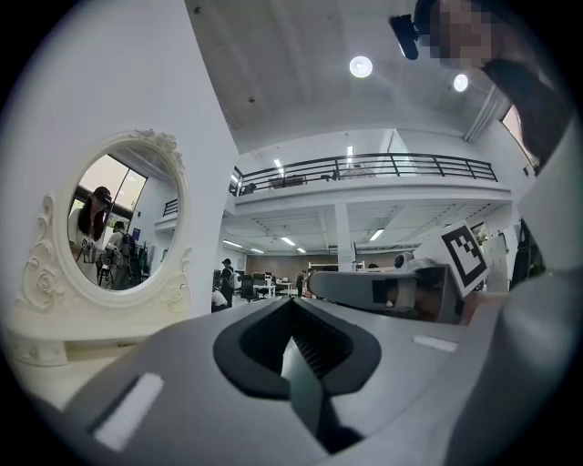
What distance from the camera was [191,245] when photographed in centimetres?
61.2

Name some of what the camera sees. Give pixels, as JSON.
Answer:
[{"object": "mirror", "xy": [113, 227]}]

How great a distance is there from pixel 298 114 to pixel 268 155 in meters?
2.058

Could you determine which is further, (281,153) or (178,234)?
(281,153)

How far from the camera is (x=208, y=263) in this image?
72.5 cm

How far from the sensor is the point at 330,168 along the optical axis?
124.91 inches

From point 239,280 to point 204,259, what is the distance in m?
2.913

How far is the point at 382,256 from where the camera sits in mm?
5028

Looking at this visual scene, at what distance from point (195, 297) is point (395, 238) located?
6.045 metres

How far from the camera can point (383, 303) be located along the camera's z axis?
0.102 m

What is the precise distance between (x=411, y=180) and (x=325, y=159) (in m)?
2.040

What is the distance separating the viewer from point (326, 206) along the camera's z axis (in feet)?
8.865

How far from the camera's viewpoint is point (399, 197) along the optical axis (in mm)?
2305

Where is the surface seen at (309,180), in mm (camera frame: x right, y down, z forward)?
(433, -1211, 3126)

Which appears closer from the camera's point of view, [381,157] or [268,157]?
[381,157]

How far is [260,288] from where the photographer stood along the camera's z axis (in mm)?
5109

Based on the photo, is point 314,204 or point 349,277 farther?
point 314,204

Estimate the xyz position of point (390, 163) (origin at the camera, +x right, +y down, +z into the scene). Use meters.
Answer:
(2.396, -1.652, 2.693)
